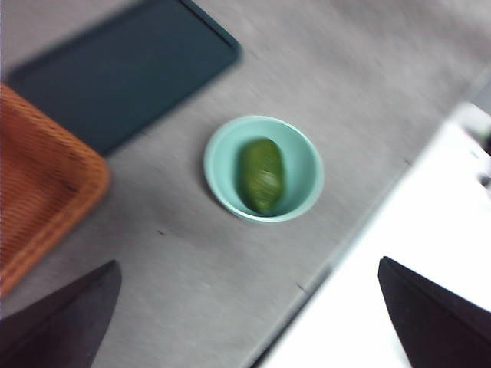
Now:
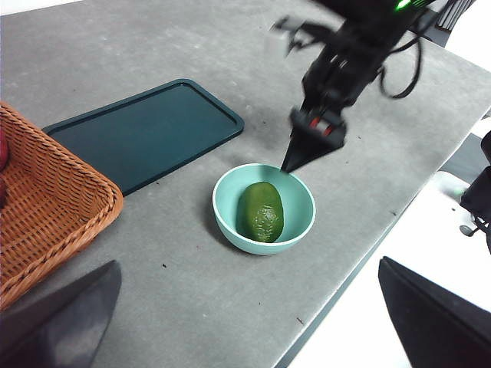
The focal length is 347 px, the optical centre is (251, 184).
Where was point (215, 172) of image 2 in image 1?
[211, 117]
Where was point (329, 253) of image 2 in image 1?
[334, 212]
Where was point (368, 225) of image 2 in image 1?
[378, 177]
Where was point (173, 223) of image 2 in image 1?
[168, 184]
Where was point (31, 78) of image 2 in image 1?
out of view
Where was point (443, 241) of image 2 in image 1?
[456, 192]
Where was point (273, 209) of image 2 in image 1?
[273, 174]
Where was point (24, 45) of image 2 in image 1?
out of view
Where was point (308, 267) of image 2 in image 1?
[311, 228]
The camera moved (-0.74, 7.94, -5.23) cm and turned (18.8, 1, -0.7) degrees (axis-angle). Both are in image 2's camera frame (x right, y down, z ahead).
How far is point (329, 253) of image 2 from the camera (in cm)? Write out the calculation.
Same point in image 1: (334, 212)
Lens distortion: small
Corrected for the turn = (334, 212) rotated by (-18.8, -1, 0.7) degrees = (333, 335)
Shift in y = 335 - 253 = 82 px
Pixels from centre = 335 - 184 = 151 px
Depth = (focal length · move down - pixels from centre · move ahead) / shift = (347 · 7.94 - 151 · (-5.23)) / 82 = (2755.18 - (-789.73)) / 82 = 3544.91 / 82 = 43.2 cm
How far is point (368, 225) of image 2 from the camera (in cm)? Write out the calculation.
Same point in image 1: (378, 177)
Lens distortion: small
Corrected for the turn = (378, 177) rotated by (-18.8, -1, 0.7) degrees = (377, 296)
Shift in y = 296 - 225 = 71 px
Pixels from centre = 296 - 184 = 112 px
Depth = (focal length · move down - pixels from centre · move ahead) / shift = (347 · 7.94 - 112 · (-5.23)) / 71 = (2755.18 - (-585.76)) / 71 = 3340.94 / 71 = 47.1 cm
